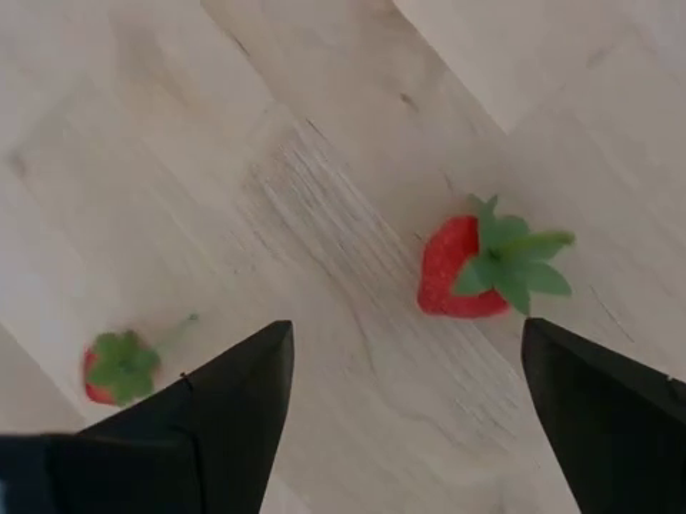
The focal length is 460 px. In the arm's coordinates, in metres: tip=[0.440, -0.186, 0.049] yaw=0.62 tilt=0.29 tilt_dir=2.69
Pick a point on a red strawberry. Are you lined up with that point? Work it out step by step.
Red strawberry: at (452, 270)
Going straight down, the gripper lands at: (413, 298)
Offset right in the image ≈ 0.012 m
Offset up in the image ≈ 0.011 m
Image right, in the arm's axes = (cos(yaw), sin(yaw)) = (cos(0.62), sin(0.62)) = (0.814, 0.581)
Image up, in the arm's axes = (-sin(yaw), cos(yaw)) = (-0.581, 0.814)
Move = offset right × image right + offset up × image up = 0.012 × (0.814, 0.581) + 0.011 × (-0.581, 0.814) = (0.003, 0.016) m
Target = tip + move = (0.440, -0.186) + (0.003, 0.016) = (0.443, -0.170) m
Distance to move = √(0.003² + 0.016²) = 0.016 m
Lined up (within 0.02 m)? 0.016 < 0.02, so yes
